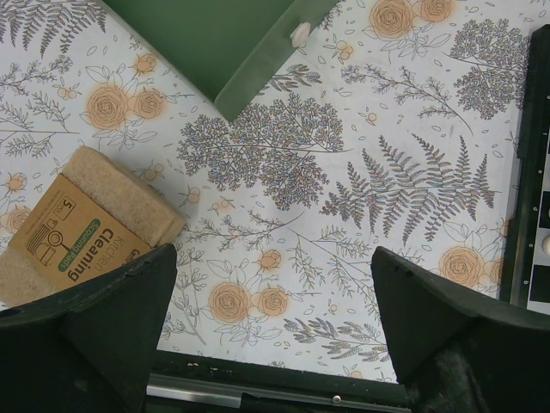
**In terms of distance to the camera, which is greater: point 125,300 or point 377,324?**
point 377,324

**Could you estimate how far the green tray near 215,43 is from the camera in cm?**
about 31.3 centimetres

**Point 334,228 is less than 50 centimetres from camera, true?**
yes

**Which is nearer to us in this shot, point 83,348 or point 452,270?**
point 83,348

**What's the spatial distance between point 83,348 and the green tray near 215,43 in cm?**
about 30.2 centimetres

